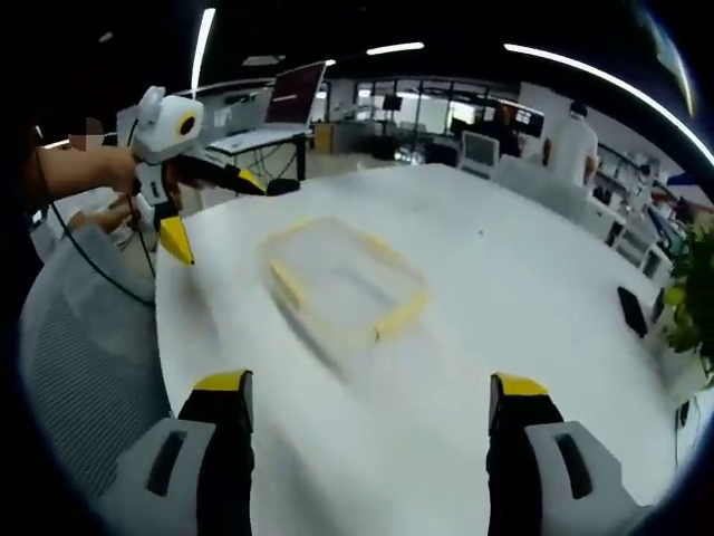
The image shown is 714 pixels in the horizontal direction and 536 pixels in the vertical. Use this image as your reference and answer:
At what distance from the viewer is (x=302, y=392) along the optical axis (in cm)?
18.7

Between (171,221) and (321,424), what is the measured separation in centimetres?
22.1

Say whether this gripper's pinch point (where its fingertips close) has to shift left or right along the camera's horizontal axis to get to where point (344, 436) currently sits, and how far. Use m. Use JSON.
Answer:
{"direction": "left", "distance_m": 0.029}

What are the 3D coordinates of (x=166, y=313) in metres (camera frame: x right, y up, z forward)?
(-0.271, -0.057, 0.233)

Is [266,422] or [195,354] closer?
[266,422]

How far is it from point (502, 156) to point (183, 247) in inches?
46.38

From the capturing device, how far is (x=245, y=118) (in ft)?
12.570

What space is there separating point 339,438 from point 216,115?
573.5 cm

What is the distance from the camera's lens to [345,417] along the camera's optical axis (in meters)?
0.172

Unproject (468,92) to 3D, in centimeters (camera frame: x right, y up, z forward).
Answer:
(189.5, 334.6, 316.4)

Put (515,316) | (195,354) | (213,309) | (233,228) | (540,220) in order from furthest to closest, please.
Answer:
1. (540,220)
2. (233,228)
3. (515,316)
4. (213,309)
5. (195,354)

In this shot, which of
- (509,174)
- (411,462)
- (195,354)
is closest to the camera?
(411,462)

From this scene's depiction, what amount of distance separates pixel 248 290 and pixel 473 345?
0.932 ft

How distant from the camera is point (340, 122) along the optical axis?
426.0 centimetres

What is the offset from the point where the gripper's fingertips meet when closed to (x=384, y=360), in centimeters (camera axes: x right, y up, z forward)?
(0.6, -3.2, 9.3)

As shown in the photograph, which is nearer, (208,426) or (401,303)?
(208,426)

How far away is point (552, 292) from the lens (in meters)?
0.318

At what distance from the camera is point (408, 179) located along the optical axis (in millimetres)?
736

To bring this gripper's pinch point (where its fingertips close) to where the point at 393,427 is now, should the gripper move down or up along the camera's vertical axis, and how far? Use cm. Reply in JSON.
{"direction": "down", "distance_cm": 7.5}

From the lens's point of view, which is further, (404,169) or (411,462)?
(404,169)

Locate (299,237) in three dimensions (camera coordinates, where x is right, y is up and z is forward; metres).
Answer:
(-0.115, 0.059, 0.394)

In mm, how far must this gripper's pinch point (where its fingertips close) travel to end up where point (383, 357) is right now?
100

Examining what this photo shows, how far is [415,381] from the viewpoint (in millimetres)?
203

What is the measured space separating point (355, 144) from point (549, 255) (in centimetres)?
492.1

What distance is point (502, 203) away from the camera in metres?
0.656

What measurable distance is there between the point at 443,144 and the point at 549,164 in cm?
258.5

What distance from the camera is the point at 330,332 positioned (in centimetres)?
24.4
